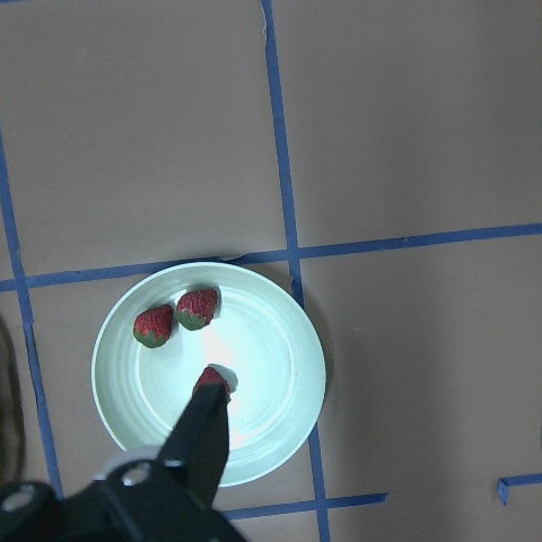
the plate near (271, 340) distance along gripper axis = 296 millimeters
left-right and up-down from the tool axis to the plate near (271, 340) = Left 85 millimeters; down 87 millimeters
